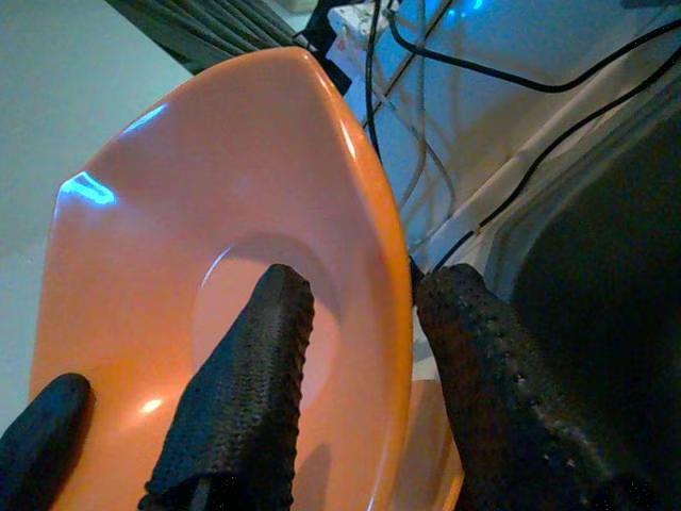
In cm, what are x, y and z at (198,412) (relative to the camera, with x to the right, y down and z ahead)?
(-2.1, 2.3, 6.2)

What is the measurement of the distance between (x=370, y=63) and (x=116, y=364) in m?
0.395

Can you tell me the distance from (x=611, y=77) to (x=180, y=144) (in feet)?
1.362

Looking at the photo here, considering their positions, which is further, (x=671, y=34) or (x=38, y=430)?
(x=671, y=34)

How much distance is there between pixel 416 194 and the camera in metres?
0.574

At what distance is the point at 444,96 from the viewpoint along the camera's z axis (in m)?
0.484

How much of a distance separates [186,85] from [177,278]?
99 millimetres

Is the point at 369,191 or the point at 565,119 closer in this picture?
the point at 369,191

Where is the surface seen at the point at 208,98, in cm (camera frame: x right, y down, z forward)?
(-5.8, -6.8, 18.5)

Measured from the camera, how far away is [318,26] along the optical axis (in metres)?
0.549

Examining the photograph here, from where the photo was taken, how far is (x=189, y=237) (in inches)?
8.87

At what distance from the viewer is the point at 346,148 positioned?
120mm

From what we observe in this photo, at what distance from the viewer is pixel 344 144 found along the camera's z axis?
0.398 ft

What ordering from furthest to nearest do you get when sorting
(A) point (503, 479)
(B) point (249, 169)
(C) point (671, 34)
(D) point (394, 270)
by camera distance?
(C) point (671, 34)
(B) point (249, 169)
(D) point (394, 270)
(A) point (503, 479)

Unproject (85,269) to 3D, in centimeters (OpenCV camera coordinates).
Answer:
(-13.9, 0.9, 23.0)

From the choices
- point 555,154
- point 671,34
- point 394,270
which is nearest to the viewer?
point 394,270

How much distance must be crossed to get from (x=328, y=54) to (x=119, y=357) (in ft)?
1.564

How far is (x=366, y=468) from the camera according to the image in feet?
0.344

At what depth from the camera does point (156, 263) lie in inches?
9.05

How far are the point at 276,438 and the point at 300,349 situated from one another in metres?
0.018

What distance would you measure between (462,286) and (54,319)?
0.225 metres

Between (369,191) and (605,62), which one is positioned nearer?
(369,191)

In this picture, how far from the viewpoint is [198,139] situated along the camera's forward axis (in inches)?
7.91
